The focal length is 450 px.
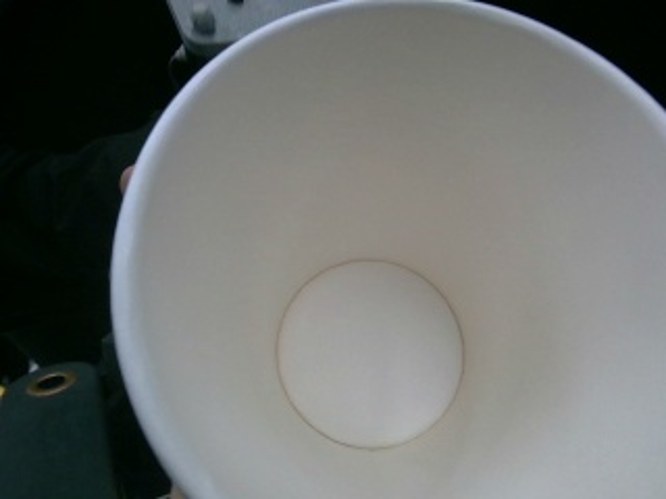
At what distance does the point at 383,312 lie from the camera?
6.24 inches

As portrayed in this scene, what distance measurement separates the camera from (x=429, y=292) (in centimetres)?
15.8

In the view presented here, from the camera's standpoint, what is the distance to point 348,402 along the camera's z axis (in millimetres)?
144

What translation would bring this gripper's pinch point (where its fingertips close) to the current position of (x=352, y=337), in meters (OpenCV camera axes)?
(-0.008, 0.024, 0.044)

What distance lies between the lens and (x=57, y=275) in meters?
0.342

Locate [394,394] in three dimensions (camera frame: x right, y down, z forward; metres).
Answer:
(0.020, 0.047, 0.145)

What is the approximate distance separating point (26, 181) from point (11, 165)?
2.1cm

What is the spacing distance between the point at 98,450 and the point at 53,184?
0.297 metres

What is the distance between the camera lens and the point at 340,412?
143mm

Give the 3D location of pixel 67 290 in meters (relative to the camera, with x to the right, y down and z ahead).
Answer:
(-0.213, 0.033, 0.375)

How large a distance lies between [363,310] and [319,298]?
16 millimetres

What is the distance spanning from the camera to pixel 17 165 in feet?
1.039

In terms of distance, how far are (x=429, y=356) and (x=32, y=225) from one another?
293 millimetres

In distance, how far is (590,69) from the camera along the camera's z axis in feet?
0.261

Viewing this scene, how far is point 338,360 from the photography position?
0.498 ft

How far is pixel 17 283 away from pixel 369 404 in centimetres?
33.2

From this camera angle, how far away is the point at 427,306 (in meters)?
0.156

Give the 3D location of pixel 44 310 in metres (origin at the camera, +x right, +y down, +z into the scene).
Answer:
(-0.239, 0.051, 0.387)

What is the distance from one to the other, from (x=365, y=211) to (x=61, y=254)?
0.268 meters
